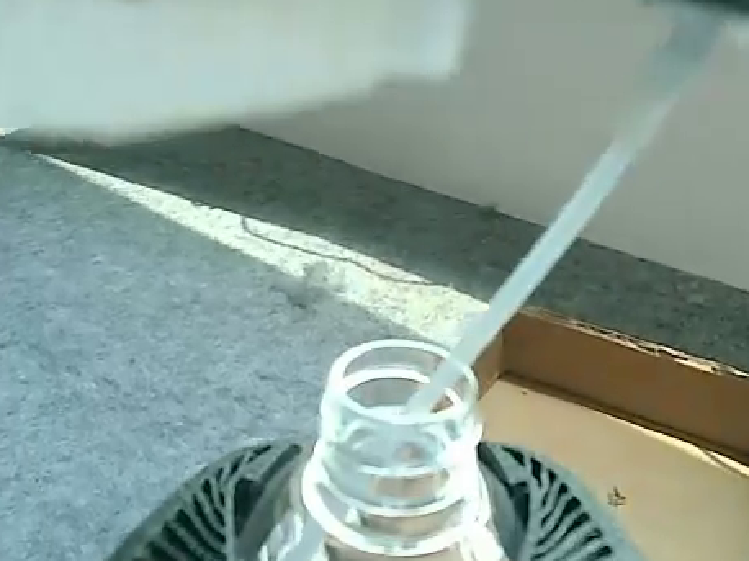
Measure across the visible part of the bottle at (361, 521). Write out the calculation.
Real size ≈ 3.2 cm
Edges: (270, 521), (494, 521)
Apparent size = 494 − 270 = 224 px
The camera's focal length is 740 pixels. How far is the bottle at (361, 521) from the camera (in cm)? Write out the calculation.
Depth = focal length × real size ÷ apparent size = 740 × 3.2 ÷ 224 = 10.6 cm
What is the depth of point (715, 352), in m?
0.411
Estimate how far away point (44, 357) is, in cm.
37.7
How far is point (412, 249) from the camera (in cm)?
48.6
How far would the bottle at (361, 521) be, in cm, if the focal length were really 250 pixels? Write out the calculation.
Depth = focal length × real size ÷ apparent size = 250 × 3.2 ÷ 224 = 3.6 cm
